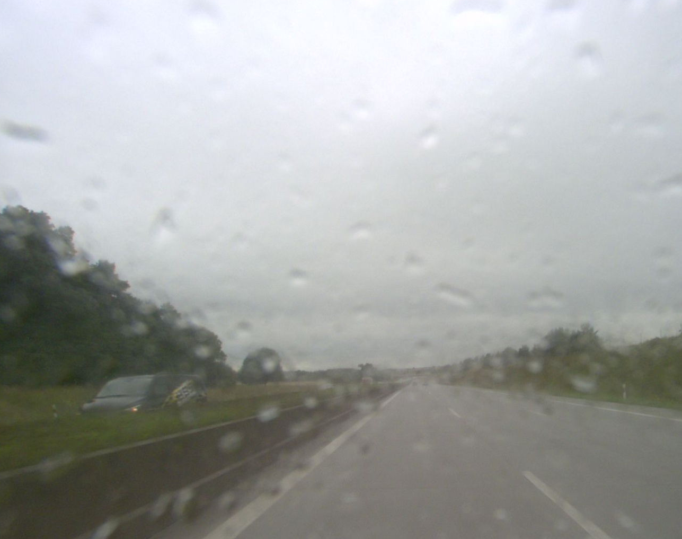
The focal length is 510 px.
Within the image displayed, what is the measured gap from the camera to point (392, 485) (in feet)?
22.7

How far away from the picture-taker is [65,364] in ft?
186

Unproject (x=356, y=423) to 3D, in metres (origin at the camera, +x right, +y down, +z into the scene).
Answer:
(0.60, 5.28, 17.36)

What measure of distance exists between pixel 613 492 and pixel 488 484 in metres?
1.67

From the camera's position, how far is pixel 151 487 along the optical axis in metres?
5.42

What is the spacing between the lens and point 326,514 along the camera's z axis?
5.45m

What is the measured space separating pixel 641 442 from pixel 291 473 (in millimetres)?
8000

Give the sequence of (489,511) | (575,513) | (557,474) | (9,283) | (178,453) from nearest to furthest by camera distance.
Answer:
(575,513) < (489,511) < (178,453) < (557,474) < (9,283)

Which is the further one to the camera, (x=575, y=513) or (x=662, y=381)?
(x=662, y=381)

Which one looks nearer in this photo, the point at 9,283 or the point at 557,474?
the point at 557,474

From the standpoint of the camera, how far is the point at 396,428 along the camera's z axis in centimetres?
1527

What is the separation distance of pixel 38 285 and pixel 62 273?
332cm

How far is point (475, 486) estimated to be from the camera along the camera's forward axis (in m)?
6.46

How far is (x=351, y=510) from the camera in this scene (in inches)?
221

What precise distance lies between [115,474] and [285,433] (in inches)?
240

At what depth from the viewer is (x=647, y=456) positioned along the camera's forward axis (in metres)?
8.74

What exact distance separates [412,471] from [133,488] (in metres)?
4.50

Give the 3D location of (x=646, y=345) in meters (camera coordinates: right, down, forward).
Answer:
(31.37, 7.40, 48.65)

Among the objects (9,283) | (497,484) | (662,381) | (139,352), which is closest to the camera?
(497,484)

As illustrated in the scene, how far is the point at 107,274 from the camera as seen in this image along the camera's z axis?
80028 mm

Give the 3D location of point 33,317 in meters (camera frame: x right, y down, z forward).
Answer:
(-32.55, 5.67, 60.45)

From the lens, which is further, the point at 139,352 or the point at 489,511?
the point at 139,352

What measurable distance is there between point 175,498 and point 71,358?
193 ft
